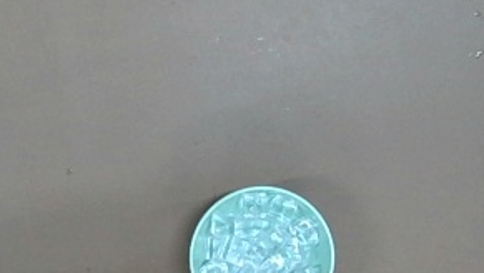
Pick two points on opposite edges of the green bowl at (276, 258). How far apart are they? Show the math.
Physical span ≈ 13.3 cm
Opposite edges: (190, 258), (333, 258)
Apparent span = 333 - 190 = 143 px
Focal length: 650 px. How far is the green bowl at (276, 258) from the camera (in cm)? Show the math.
Distance from the camera = focal length × physical span / apparent span = 650 × 13.3 / 143 = 60.5 cm
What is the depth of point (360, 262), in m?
0.65
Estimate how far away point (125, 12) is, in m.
0.62
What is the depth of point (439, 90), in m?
0.63
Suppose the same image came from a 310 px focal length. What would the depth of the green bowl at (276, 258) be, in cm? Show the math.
Distance from the camera = focal length × physical span / apparent span = 310 × 13.3 / 143 = 28.8 cm
